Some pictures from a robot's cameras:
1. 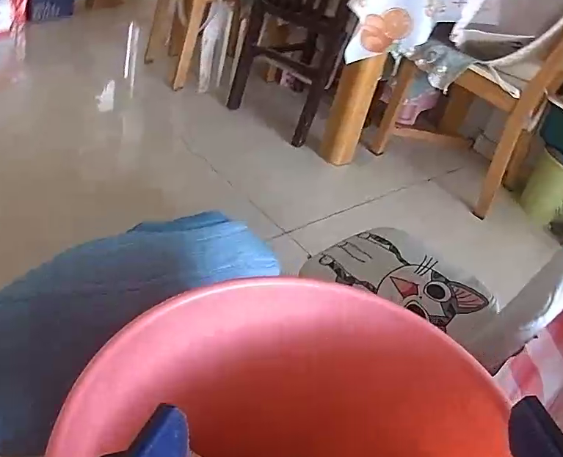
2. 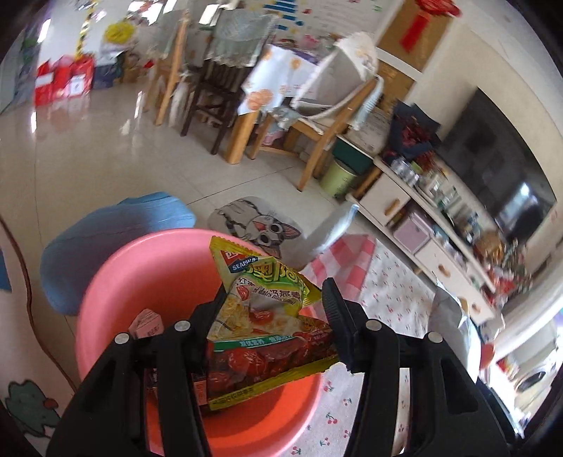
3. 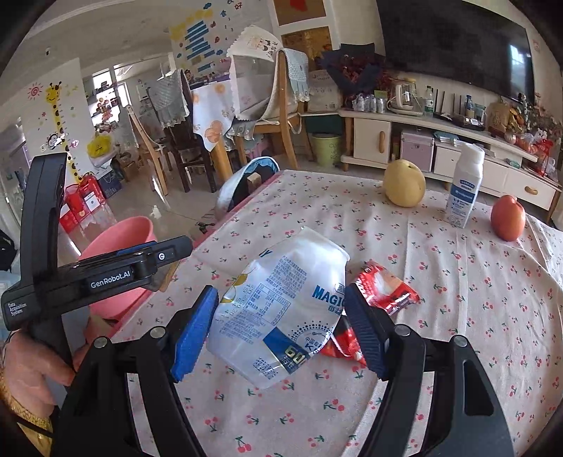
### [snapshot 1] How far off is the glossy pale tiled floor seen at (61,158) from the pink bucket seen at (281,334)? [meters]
about 1.224 m

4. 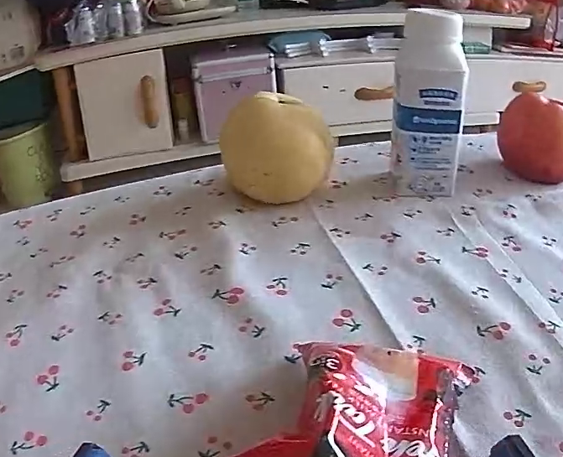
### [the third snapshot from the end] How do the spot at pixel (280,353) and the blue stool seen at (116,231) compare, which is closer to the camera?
the spot at pixel (280,353)

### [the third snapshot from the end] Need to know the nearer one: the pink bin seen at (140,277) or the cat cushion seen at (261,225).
the pink bin

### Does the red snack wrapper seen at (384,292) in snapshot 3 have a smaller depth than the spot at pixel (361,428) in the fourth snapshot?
no

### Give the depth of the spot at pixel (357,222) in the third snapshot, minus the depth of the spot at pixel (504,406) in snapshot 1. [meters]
0.143 m

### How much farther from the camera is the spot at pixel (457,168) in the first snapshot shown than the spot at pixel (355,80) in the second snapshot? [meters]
0.658 m

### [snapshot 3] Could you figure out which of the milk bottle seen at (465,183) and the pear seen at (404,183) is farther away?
the pear

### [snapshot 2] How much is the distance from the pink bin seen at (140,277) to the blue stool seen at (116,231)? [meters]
about 0.071 m

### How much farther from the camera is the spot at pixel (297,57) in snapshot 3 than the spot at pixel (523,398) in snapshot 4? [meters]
0.833 m

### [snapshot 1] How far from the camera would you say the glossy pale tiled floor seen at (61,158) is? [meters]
about 1.225 m

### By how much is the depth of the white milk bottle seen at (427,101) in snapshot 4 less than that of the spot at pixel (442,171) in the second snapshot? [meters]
0.875 m

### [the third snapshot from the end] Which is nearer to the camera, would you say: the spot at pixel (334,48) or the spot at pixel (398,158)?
the spot at pixel (334,48)

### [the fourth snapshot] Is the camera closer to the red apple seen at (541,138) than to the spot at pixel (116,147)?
yes

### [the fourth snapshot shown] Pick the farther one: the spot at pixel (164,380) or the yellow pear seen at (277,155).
the yellow pear seen at (277,155)

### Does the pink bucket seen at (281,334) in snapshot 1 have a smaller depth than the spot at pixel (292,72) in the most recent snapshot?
yes

